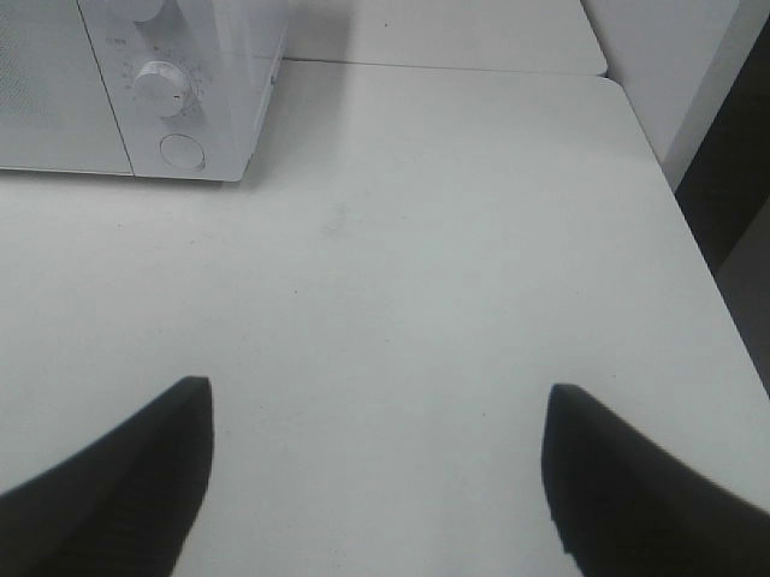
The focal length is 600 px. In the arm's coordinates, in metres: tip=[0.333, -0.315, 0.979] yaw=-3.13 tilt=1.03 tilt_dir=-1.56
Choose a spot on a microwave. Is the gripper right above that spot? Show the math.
Microwave: pixel (118, 87)
Going straight down, the gripper lands: below the picture
Gap right in the picture ≈ -0.194 m
Gap up in the picture ≈ 0.343 m
Picture right, in the arm's axes = (cos(yaw), sin(yaw)) = (cos(-3.13), sin(-3.13)) = (-1.000, -0.012)
Picture up, in the arm's axes = (-sin(yaw), cos(yaw)) = (0.012, -1.000)
Move = gap right · picture right + gap up · picture up = -0.194 · (-1.000, -0.012) + 0.343 · (0.012, -1.000) = (0.198, -0.341) m
New position = tip + move = (0.333, -0.315) + (0.198, -0.341) = (0.531, -0.656) m
Distance to move = √(0.198² + (-0.341)²) = 0.394 m
Lined up (within 0.02 m)? 0.394 ≥ 0.02, so no
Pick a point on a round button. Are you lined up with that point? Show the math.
Round button: pixel (161, 84)
Going straight down, the gripper lands: below the picture
Gap right in the picture ≈ -0.154 m
Gap up in the picture ≈ 0.327 m
Picture right, in the arm's axes = (cos(yaw), sin(yaw)) = (cos(-3.13), sin(-3.13)) = (-1.000, -0.012)
Picture up, in the arm's axes = (-sin(yaw), cos(yaw)) = (0.012, -1.000)
Move = gap right · picture right + gap up · picture up = -0.154 · (-1.000, -0.012) + 0.327 · (0.012, -1.000) = (0.158, -0.325) m
New position = tip + move = (0.333, -0.315) + (0.158, -0.325) = (0.491, -0.640) m
Distance to move = √(0.158² + (-0.325)²) = 0.361 m
Lined up (within 0.02 m)? 0.361 ≥ 0.02, so no
